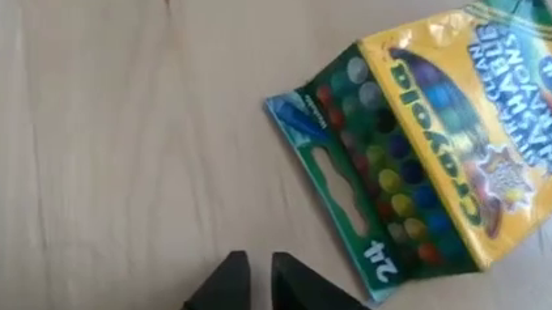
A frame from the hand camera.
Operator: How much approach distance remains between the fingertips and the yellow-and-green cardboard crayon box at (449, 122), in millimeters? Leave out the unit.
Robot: 23
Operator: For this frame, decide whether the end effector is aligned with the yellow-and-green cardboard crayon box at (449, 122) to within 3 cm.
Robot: nope
